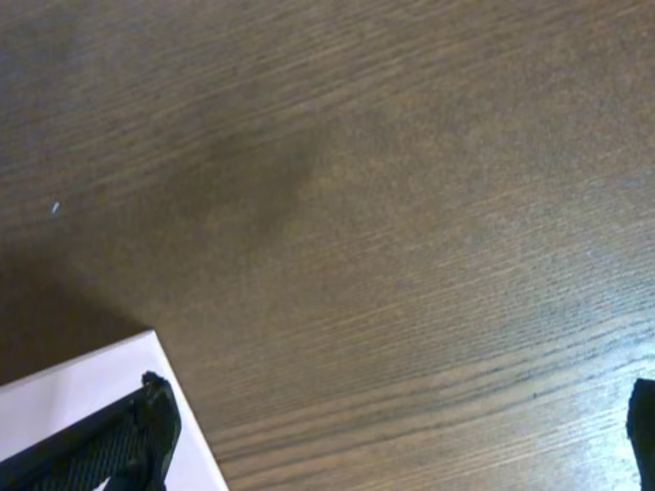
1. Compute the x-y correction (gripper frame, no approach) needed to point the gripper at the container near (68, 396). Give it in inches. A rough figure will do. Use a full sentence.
To center the container near (68, 396) on the tool axis, the gripper moves 7 in to the left and 4 in down.
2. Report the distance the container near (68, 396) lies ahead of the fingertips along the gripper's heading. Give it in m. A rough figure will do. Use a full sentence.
Along the gripper's pointing direction, the container near (68, 396) lies ahead of the fingertips by 0.10 m.
